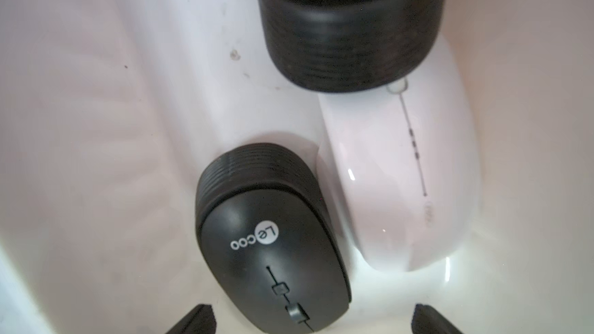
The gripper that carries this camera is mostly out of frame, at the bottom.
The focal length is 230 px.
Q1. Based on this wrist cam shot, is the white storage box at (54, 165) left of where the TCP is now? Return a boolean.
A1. true

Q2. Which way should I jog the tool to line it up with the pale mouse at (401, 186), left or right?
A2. right

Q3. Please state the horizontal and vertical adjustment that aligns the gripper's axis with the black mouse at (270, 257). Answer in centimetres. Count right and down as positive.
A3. -1.8, -2.1

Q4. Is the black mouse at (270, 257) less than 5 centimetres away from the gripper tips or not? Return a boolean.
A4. true

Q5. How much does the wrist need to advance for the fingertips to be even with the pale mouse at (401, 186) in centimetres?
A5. 1.6

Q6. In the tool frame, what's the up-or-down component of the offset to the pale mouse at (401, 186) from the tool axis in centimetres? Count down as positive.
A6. -4.9

